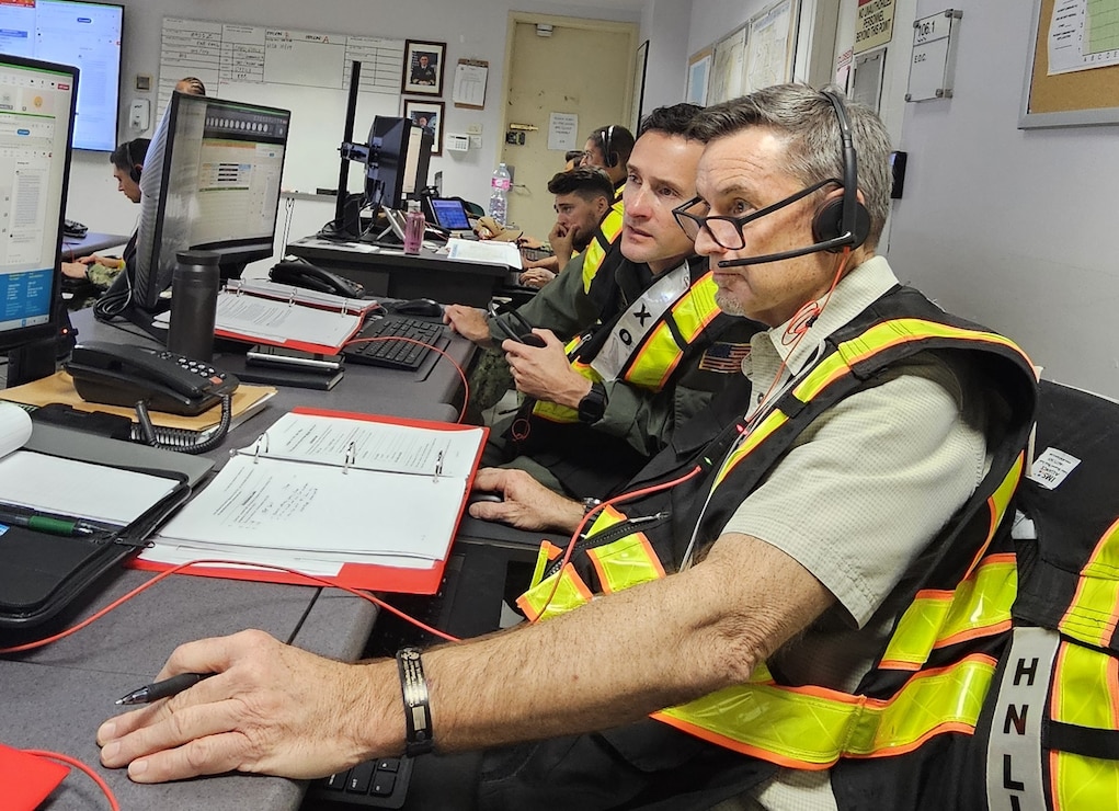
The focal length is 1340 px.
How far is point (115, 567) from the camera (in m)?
1.094
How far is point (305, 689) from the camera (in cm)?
96.9
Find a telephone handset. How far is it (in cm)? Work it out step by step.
Position in the image: (147, 377)
Edges: (66, 366), (231, 390)
Apparent size = √((231 − 66)² + (390 − 366)²) = 167 px
Physical size ≈ 18.0 cm
Distance = focal length × physical size / apparent size = 1340 × 18.0 / 167 = 144.4 cm
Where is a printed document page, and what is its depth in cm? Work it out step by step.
Position in the image: (320, 511)
Edges: (174, 516), (457, 514)
Apparent size = √((457 − 174)² + (516 − 514)²) = 283 px
Physical size ≈ 25.9 cm
Distance = focal length × physical size / apparent size = 1340 × 25.9 / 283 = 122.6 cm
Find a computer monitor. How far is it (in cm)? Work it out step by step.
Position in the image: (207, 190)
Edges: (147, 310), (250, 104)
Apparent size = √((250 − 147)² + (310 − 104)²) = 230 px
Physical size ≈ 32.7 cm
Distance = focal length × physical size / apparent size = 1340 × 32.7 / 230 = 190.5 cm
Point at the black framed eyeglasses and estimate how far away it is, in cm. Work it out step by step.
Position in the image: (733, 225)
Edges: (684, 231), (841, 184)
Apparent size = √((841 − 684)² + (231 − 184)²) = 164 px
Physical size ≈ 15.7 cm
Distance = focal length × physical size / apparent size = 1340 × 15.7 / 164 = 128.3 cm
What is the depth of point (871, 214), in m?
1.242
